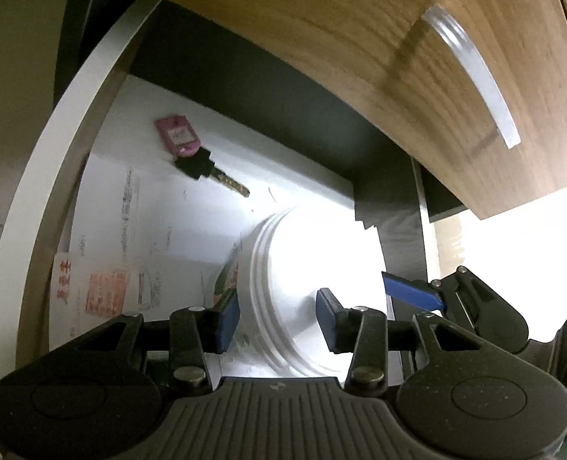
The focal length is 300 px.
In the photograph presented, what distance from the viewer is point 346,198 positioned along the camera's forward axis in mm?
374

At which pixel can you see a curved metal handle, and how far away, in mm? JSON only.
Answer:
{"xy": [475, 79], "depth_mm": 93}

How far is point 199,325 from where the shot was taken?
96 mm

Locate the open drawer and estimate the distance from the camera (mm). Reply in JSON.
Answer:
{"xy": [50, 183], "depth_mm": 99}

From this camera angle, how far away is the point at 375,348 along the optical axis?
74 millimetres

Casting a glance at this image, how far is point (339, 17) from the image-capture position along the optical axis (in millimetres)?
91

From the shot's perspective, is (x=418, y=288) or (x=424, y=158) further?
(x=418, y=288)

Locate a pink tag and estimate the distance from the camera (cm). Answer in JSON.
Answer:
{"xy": [179, 137], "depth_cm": 24.3}

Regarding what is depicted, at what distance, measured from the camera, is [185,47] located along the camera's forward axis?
203 mm

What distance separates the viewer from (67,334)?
0.147 metres

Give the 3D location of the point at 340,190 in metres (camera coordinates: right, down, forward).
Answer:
(0.072, -0.049, 0.370)

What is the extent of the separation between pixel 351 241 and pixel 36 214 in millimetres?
175

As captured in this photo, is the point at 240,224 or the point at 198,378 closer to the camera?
the point at 198,378

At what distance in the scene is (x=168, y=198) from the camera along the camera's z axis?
23.0 centimetres

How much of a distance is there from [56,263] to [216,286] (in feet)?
0.415

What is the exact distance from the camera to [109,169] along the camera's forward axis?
0.200m

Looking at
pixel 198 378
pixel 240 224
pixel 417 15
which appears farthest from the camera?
pixel 240 224

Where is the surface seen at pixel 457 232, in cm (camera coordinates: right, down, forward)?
(51.7, 1.0, 79.6)

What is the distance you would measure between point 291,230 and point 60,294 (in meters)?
0.154

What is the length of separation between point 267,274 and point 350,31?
116 mm
